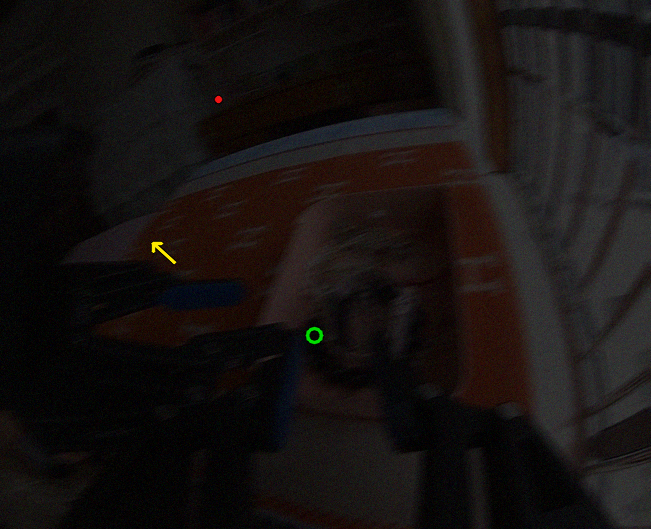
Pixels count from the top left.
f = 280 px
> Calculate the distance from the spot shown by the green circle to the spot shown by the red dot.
About 174.4 cm
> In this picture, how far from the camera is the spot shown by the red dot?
About 140.2 cm
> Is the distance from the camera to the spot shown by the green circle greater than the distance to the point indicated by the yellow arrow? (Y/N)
N
